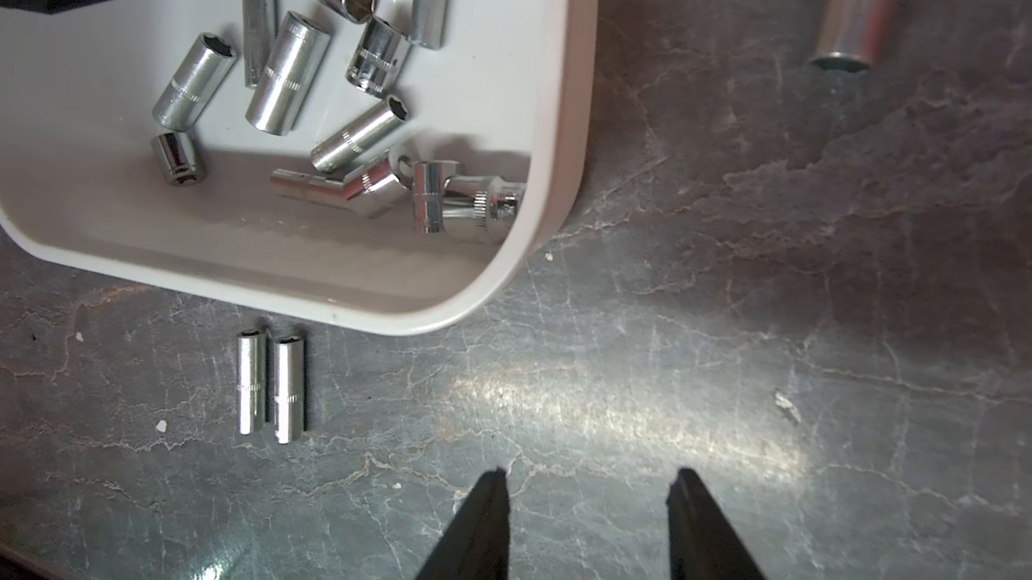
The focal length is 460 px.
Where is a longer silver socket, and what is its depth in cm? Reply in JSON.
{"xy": [206, 64], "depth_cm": 21.6}
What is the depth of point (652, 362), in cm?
17.2
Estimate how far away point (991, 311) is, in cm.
13.9
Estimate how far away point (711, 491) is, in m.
0.170
